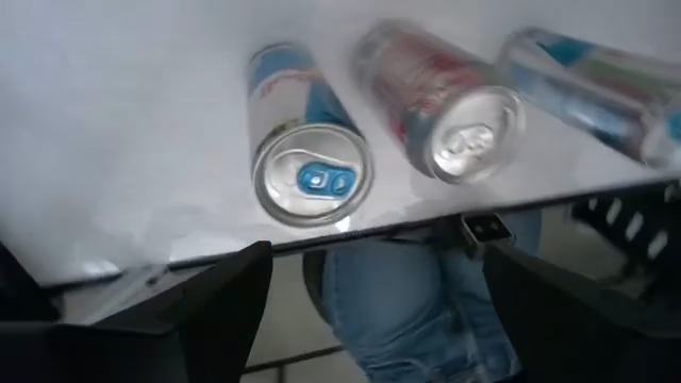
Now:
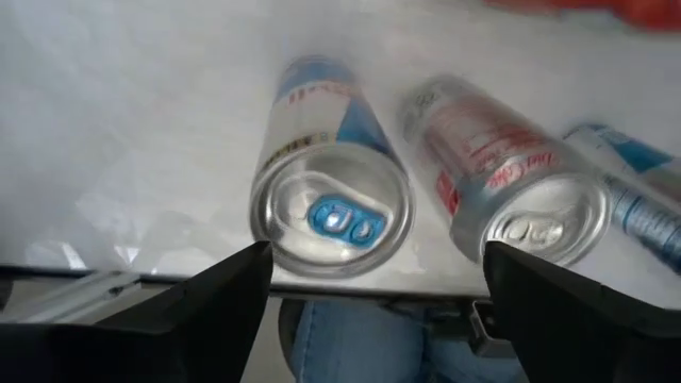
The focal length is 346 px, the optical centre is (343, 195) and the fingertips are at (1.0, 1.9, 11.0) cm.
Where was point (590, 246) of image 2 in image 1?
[520, 141]
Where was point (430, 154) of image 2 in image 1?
[378, 98]
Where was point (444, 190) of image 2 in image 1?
[394, 126]
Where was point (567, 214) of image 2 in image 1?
[492, 119]
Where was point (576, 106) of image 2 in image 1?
[509, 19]
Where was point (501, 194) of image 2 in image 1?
[434, 117]
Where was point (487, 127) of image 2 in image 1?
[417, 62]
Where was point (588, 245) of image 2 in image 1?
[519, 140]
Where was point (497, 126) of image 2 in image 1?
[425, 60]
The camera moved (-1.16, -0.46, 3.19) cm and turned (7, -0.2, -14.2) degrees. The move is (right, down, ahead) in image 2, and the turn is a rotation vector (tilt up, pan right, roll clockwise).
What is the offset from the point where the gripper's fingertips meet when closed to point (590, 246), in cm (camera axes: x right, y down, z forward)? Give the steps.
Same point in image 1: (520, 141)
Lens distortion: small
Corrected for the turn = (520, 141) rotated by (-7, 0.2, 14.2) degrees = (523, 228)
Shift in x = 523 - 590 = -67 px
Pixels from centre = 523 - 343 = 180 px
Depth = (focal length * move right - pixels from centre * move ahead) / shift = (346 * (-1.16) - 180 * 3.19) / (-67) = (-401.36 - 574.2) / (-67) = -975.56 / (-67) = 14.6 cm
Right of the camera = (x - centre x) * depth / focal length = (590 - 343) * 14.6 / 346 = 10.4 cm
Down from the camera = (y - centre y) * depth / focal length = (246 - 195) * 14.6 / 346 = 2.2 cm
From the fingertips = (right, down, depth) - fingertips = (10.4, 2.2, 14.6) - (1.0, 1.9, 11.0) = (9.4, 0.3, 3.6) cm
Is that point where the fingertips would close? no
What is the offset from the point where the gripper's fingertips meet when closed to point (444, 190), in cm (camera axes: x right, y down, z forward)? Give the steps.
Same point in image 1: (394, 126)
Lens distortion: small
Corrected for the turn = (394, 126) rotated by (-7, 0.2, 14.2) degrees = (404, 183)
Shift in x = 404 - 444 = -40 px
Pixels from centre = 404 - 343 = 61 px
Depth = (focal length * move right - pixels from centre * move ahead) / shift = (346 * (-1.16) - 61 * 3.19) / (-40) = (-401.36 - 194.59) / (-40) = -595.95 / (-40) = 14.9 cm
Right of the camera = (x - centre x) * depth / focal length = (444 - 343) * 14.9 / 346 = 4.3 cm
Down from the camera = (y - centre y) * depth / focal length = (190 - 195) * 14.9 / 346 = -0.2 cm
From the fingertips = (right, down, depth) - fingertips = (4.3, -0.2, 14.9) - (1.0, 1.9, 11.0) = (3.3, -2.1, 3.9) cm
Is that point where the fingertips would close? no
